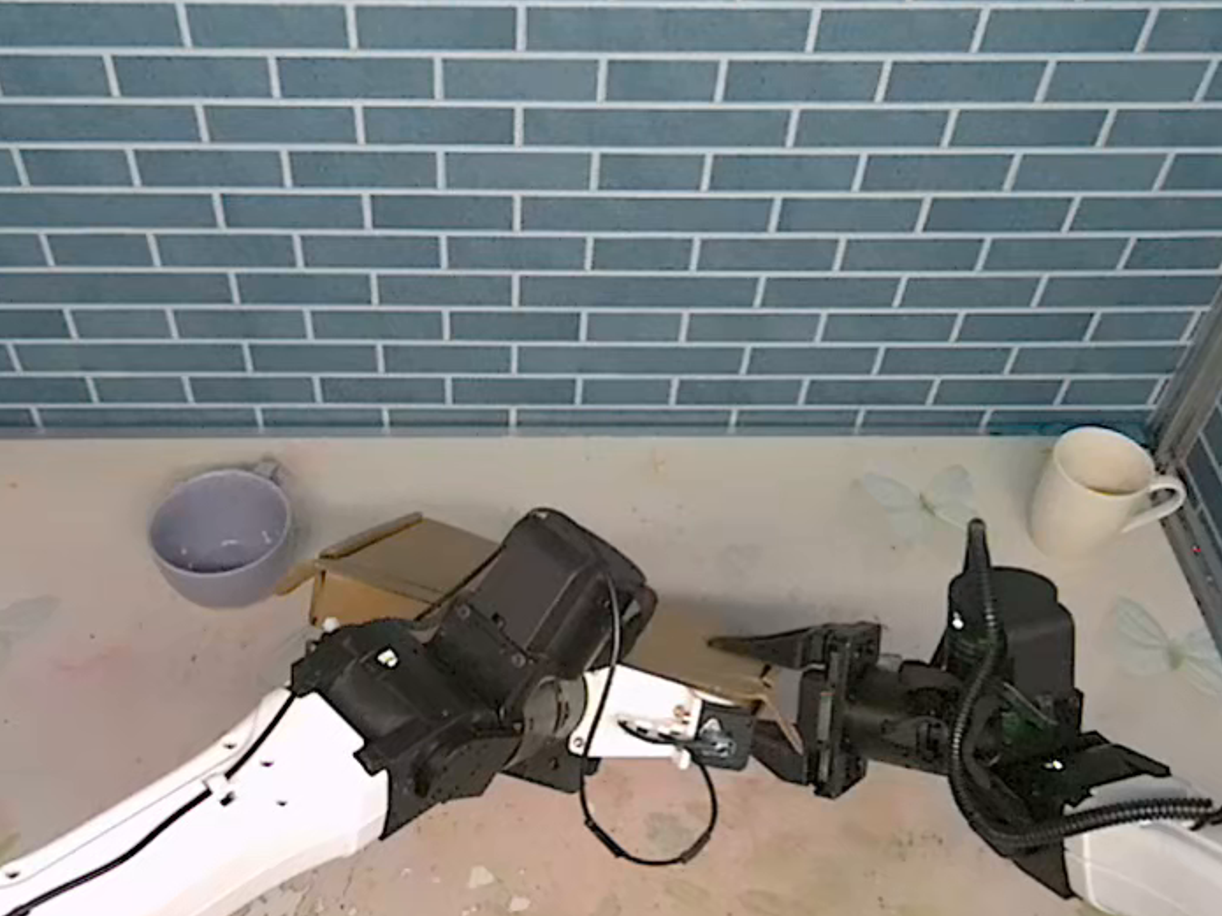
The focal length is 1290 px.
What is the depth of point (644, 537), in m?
1.175
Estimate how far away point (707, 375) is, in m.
1.231
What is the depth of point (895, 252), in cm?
111.6
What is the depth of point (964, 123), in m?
1.031
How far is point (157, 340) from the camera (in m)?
1.197
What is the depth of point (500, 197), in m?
1.077
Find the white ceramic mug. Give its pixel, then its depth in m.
(1094, 486), 1.092 m
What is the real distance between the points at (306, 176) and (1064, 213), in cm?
63.9
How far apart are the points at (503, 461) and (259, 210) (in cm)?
32.0
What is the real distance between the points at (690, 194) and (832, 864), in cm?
54.9
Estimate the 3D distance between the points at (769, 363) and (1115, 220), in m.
0.312
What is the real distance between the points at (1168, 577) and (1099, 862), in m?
0.613
